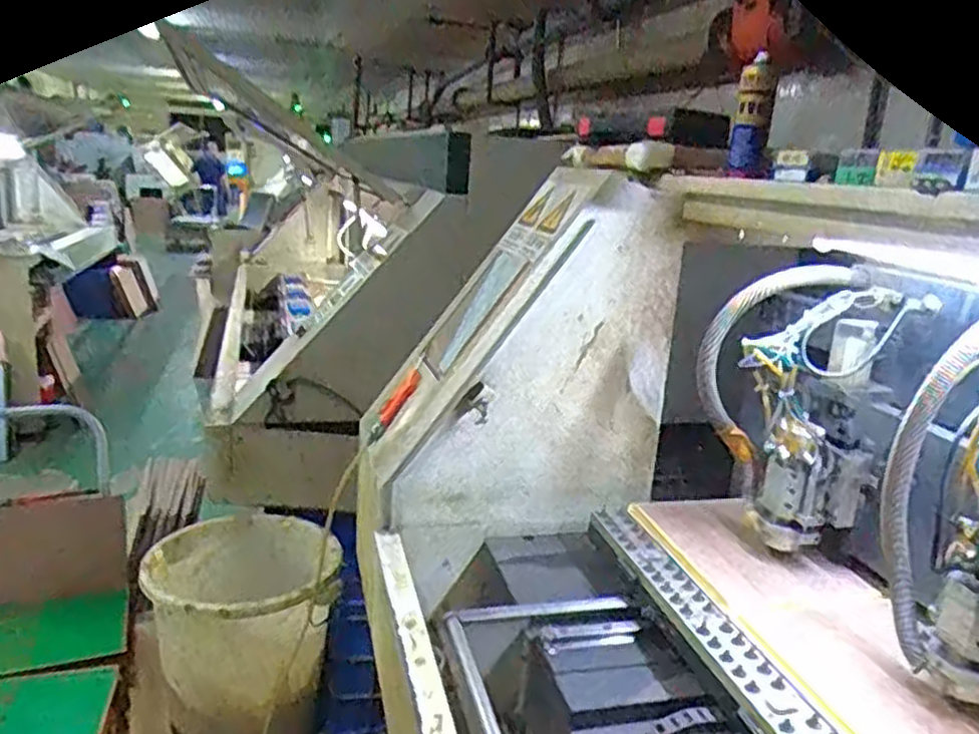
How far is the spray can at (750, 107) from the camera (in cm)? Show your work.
Edge pixels: (760, 52), (745, 178)
True size ≈ 22.5 cm
Apparent size = √((760 - 745)² + (178 - 52)²) = 127 px
Focal length ≈ 770 px
Distance from the camera = focal length × true size / apparent size = 770 × 22.5 / 127 = 136.4 cm
